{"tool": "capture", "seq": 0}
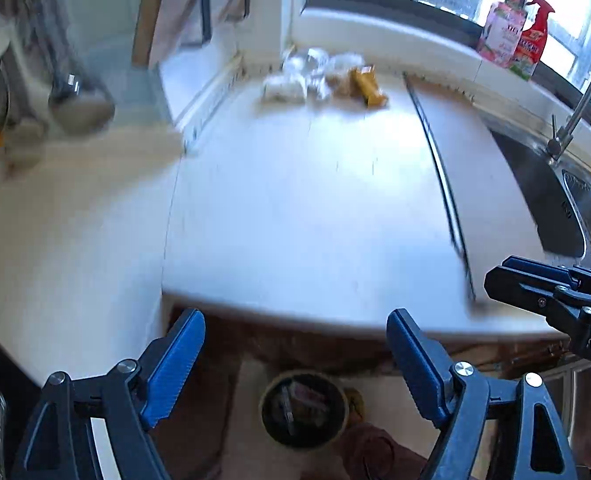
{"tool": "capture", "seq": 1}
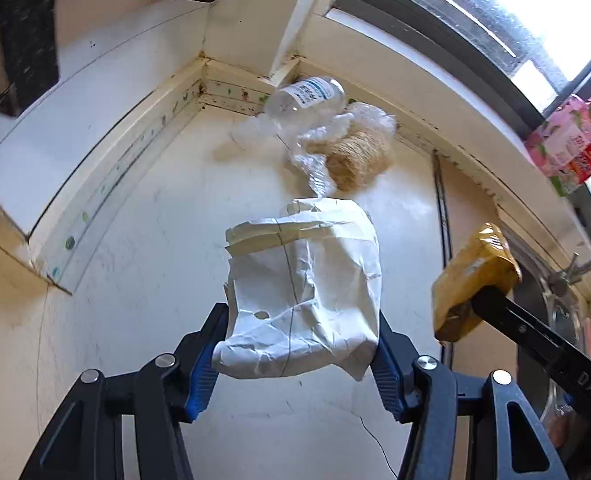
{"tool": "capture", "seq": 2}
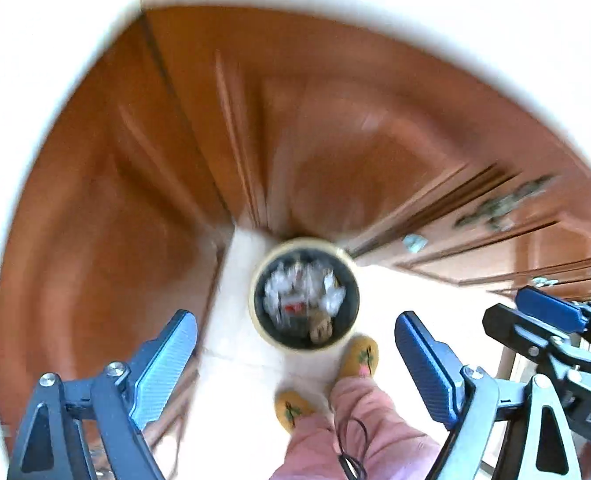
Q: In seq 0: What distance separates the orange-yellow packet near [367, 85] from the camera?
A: 384 mm.
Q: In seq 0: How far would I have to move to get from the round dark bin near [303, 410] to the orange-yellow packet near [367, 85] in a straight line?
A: 826 mm.
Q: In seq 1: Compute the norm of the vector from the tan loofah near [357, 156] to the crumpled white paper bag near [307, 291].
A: 177 mm.
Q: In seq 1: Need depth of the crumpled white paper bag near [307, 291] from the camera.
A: 88 mm.
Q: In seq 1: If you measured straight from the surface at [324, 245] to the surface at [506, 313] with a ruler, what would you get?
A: 115 mm.
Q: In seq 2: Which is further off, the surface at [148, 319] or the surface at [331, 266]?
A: The surface at [331, 266].
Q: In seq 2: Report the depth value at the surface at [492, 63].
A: 98 mm.
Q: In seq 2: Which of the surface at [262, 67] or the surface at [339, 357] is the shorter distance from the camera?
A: The surface at [262, 67].
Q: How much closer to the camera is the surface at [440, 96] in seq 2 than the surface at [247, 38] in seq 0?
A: 252 mm.
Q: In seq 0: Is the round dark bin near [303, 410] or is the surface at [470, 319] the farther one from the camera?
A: The round dark bin near [303, 410].
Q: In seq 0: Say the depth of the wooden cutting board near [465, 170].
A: 330 mm.
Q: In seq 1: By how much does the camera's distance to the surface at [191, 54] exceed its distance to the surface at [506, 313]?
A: 104 mm.
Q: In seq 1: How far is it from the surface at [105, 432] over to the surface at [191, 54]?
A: 301 mm.
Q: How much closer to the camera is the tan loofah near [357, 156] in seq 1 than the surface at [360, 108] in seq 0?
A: 174 mm.
